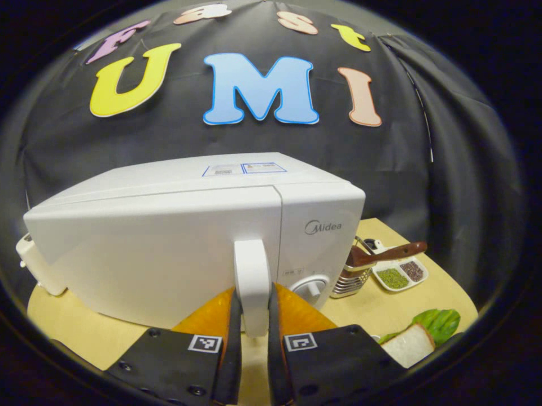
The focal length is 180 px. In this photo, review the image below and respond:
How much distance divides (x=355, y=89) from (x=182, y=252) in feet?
2.472

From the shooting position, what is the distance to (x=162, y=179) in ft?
0.517

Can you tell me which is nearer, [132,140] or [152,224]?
[152,224]

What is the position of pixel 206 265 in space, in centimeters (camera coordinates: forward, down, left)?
(12.9, 5.7, 5.0)

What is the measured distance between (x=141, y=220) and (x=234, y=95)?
1.648 feet

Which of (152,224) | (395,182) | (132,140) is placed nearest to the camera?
(152,224)

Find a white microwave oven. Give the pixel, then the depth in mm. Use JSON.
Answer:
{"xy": [174, 242], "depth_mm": 114}

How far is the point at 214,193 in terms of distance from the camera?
12.1 cm

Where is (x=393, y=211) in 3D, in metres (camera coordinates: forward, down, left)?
(0.621, 0.034, -0.510)

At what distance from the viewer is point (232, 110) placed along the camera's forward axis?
0.453 meters

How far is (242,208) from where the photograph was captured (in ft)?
0.378

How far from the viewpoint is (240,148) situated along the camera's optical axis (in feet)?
1.637

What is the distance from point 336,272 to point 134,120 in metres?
0.628

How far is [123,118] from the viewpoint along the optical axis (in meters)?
0.343

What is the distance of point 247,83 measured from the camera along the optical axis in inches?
16.80

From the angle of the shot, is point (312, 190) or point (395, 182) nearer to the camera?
point (312, 190)

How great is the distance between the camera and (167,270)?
124mm

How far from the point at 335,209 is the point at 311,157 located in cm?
45.7
